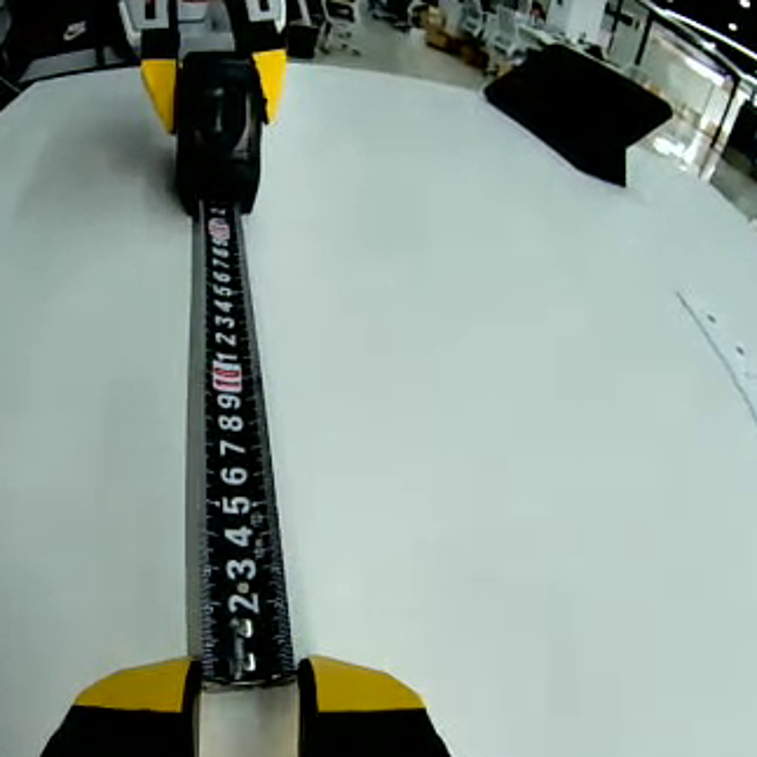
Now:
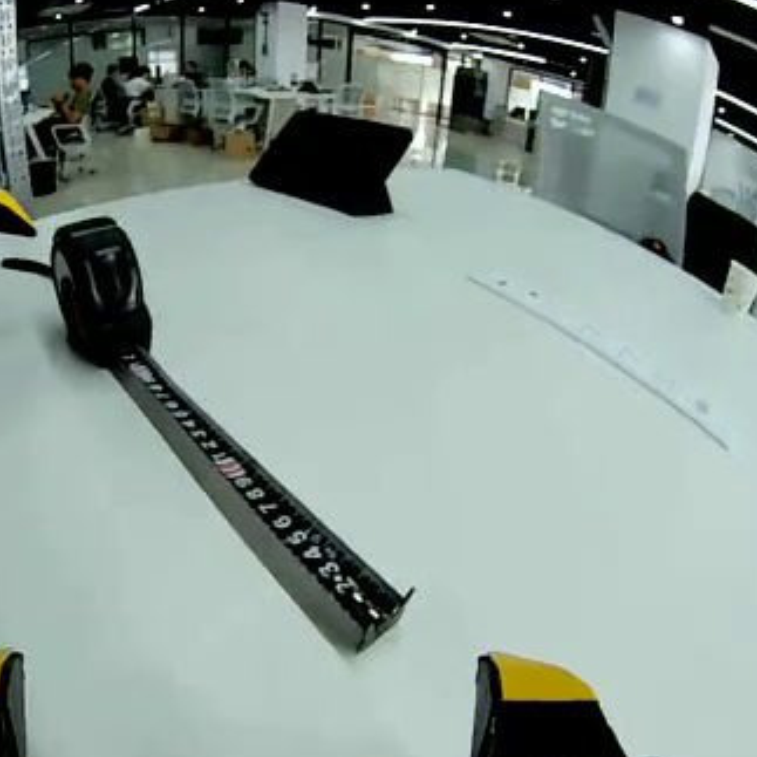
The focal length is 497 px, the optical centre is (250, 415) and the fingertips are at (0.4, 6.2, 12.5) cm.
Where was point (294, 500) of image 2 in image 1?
[266, 456]
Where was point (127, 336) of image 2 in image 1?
[225, 187]
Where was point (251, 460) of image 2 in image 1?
[257, 381]
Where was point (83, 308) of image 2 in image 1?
[188, 143]
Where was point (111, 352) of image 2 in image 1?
[197, 198]
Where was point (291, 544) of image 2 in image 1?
[221, 506]
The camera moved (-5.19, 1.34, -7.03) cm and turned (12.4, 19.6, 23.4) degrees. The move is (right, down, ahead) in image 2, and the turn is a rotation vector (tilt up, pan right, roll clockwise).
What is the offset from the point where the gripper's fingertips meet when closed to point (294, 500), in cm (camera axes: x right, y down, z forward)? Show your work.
Match in image 1: (266, 456)
Lens distortion: small
With the camera's turn undone = (266, 456) rotated by (-12.4, -19.6, -23.4) degrees = (132, 596)
Parallax in x = 132 - 294 = -162 px
Pixels from centre = 132 - 250 = -118 px
Depth = (focal length * move right - pixels from centre * move ahead) / parallax = (497 * (-5.19) - (-118) * (-7.03)) / (-162) = (-2579.43 - 829.54) / (-162) = -3408.97 / (-162) = 21.0 cm
Right of the camera = (x - centre x) * depth / focal length = (294 - 250) * 21.0 / 497 = 1.9 cm
Down from the camera = (y - centre y) * depth / focal length = (500 - 415) * 21.0 / 497 = 3.6 cm
Offset = (right, down, depth) - fingertips = (1.9, 3.6, 21.0) - (0.4, 6.2, 12.5) = (1.5, -2.6, 8.5) cm
If I closed now, would that point be between the fingertips? no
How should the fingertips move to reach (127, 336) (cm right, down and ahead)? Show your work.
Match in image 1: (225, 187)
Lens distortion: large, but it has little effect on this depth
With the camera's turn undone = (225, 187) rotated by (-12.4, -19.6, -23.4) degrees = (-17, 353)
Parallax in x = -17 - 127 = -144 px
Pixels from centre = -17 - 250 = -267 px
Depth = (focal length * move right - pixels from centre * move ahead) / parallax = (497 * (-5.19) - (-267) * (-7.03)) / (-144) = (-2579.43 - 1877.01) / (-144) = -4456.44 / (-144) = 30.9 cm
Right of the camera ~ -7.9 cm
Down from the camera ~ -5.1 cm
Offset = (right, down, depth) - fingertips = (-7.9, -5.1, 30.9) - (0.4, 6.2, 12.5) = (-8.3, -11.3, 18.4) cm
If I closed now, would that point be between the fingertips? no
